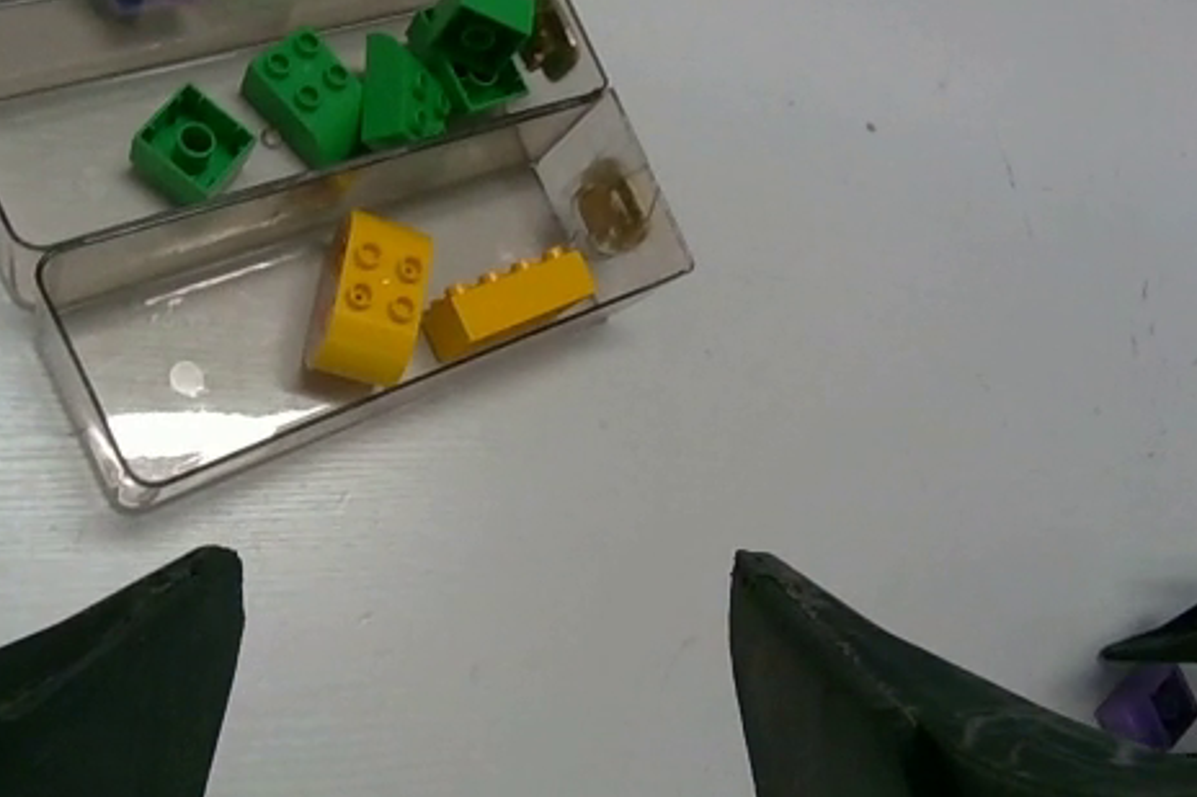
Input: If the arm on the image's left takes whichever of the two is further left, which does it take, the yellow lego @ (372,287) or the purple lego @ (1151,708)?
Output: the yellow lego
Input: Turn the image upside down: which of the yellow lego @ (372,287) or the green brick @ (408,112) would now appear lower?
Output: the green brick
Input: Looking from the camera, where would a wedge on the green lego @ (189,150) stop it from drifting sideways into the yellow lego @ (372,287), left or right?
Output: right
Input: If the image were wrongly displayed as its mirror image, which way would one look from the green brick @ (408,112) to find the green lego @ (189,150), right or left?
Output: right
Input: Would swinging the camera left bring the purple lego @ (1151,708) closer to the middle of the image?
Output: no
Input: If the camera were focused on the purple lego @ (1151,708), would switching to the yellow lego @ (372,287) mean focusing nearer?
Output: yes
